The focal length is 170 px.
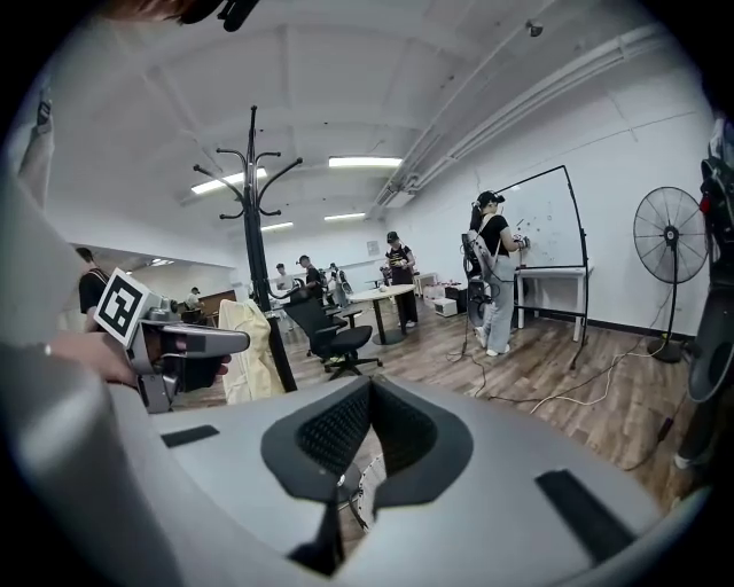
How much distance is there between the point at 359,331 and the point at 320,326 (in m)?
0.445

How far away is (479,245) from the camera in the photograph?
4.394 feet

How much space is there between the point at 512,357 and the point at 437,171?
3247 millimetres

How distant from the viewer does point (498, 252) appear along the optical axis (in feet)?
4.334

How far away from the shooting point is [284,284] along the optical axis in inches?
154.98

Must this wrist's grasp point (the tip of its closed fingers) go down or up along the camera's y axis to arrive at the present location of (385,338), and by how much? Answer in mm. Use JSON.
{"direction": "down", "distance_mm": 699}

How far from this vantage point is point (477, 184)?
2.537 metres

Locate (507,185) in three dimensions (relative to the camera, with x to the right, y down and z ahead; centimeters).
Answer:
(204.6, -159.9, 201.9)

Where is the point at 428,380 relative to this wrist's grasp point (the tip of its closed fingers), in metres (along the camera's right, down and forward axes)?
(0.501, 0.770, 1.319)

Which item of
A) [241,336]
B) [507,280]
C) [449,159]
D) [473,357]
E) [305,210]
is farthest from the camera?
[305,210]

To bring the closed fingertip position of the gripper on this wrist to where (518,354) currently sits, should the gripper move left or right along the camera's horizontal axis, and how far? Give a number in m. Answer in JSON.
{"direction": "right", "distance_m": 1.446}

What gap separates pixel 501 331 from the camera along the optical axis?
1.443 metres

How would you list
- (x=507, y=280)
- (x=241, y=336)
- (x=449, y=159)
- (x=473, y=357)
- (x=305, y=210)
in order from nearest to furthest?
1. (x=241, y=336)
2. (x=507, y=280)
3. (x=473, y=357)
4. (x=449, y=159)
5. (x=305, y=210)

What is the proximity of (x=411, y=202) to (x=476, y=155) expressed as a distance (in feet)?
7.876

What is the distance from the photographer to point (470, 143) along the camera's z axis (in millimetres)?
1932

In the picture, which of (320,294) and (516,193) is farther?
(320,294)

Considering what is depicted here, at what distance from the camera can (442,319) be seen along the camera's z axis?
295.0 cm

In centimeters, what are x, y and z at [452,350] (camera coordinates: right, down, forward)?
(91.2, 70.8, 184.9)

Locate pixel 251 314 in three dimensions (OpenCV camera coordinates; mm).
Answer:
(-391, 81, 485)

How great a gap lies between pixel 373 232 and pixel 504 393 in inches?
226.33

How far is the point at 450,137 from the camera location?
244.4cm

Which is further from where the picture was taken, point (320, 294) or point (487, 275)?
point (320, 294)

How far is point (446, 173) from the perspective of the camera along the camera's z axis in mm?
3144

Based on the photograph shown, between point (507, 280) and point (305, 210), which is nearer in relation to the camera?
point (507, 280)

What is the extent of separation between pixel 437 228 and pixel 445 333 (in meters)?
2.597

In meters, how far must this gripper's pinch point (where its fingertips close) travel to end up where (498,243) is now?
1.682

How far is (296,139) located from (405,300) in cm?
342.1
